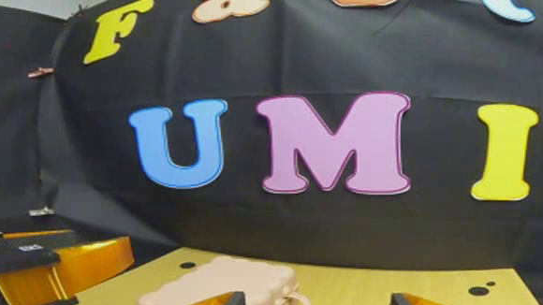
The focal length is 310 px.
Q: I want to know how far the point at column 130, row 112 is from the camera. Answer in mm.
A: The camera sees the point at column 130, row 112 at a depth of 832 millimeters.
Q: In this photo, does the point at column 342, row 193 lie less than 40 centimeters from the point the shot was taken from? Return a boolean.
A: False
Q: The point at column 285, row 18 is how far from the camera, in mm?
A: The z-distance from the camera to the point at column 285, row 18 is 694 millimeters.
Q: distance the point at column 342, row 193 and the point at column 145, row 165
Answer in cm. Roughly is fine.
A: The point at column 342, row 193 and the point at column 145, row 165 are 58 centimeters apart.
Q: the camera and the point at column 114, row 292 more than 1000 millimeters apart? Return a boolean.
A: False
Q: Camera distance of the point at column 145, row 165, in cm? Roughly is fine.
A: Relative to the camera, the point at column 145, row 165 sits at a depth of 85 centimeters.
